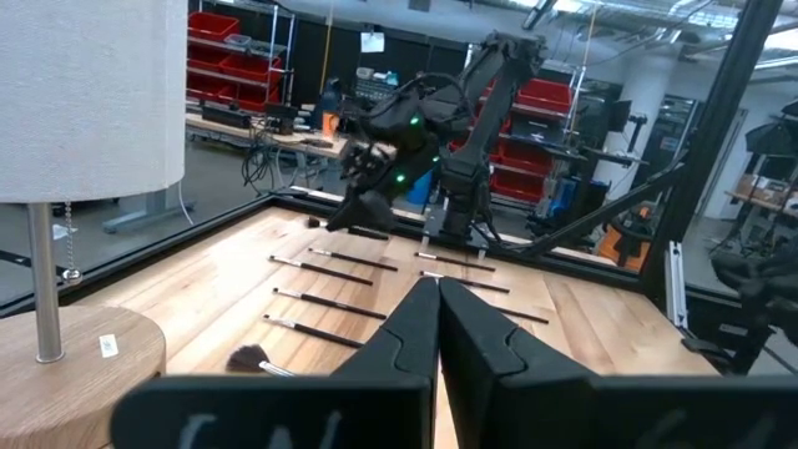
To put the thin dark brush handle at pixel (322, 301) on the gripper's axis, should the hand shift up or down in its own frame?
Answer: down
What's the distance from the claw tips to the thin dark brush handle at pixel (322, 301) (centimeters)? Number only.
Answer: 39.3
